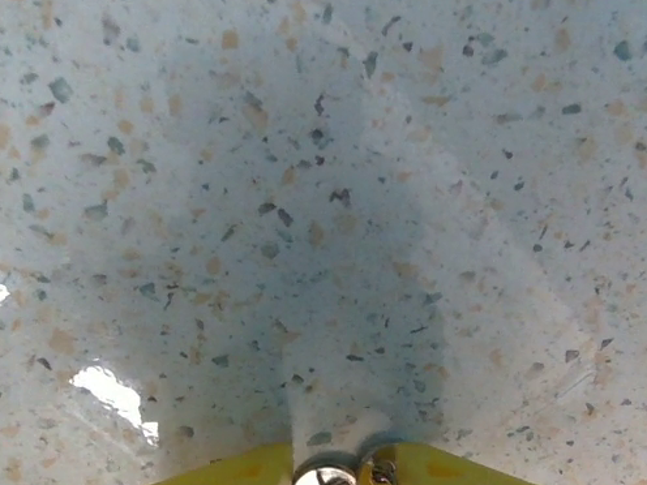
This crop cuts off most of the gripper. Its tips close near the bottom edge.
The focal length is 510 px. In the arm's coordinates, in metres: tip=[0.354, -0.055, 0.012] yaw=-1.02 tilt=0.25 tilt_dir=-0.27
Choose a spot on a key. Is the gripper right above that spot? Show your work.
Key: at (376, 483)
Where the gripper would land: (342, 464)
Offset right in the image ~ 0.006 m
Offset up in the image ~ -0.005 m
Image right, in the arm's axes = (cos(yaw), sin(yaw)) = (cos(-1.02), sin(-1.02)) = (0.523, -0.852)
Image up, in the arm's axes = (-sin(yaw), cos(yaw)) = (0.852, 0.523)
Move = offset right * image right + offset up * image up = 0.006 * (0.523, -0.852) + (-0.005) * (0.852, 0.523) = (-0.001, -0.008) m
New position = tip + move = (0.354, -0.055) + (-0.001, -0.008) = (0.353, -0.063) m
Distance to move = sqrt((-0.001)**2 + (-0.008)**2) = 0.008 m
Lined up (within 0.02 m)? 0.008 < 0.02, so yes
